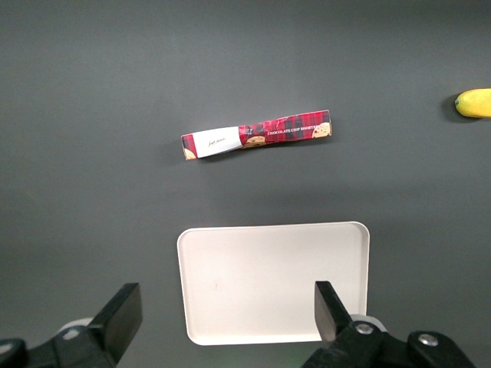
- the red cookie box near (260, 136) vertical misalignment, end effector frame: Up: 8.2cm
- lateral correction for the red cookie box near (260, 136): Right
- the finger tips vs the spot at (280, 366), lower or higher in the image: Higher
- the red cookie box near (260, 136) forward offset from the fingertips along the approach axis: 38.0cm
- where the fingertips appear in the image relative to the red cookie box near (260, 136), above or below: Below
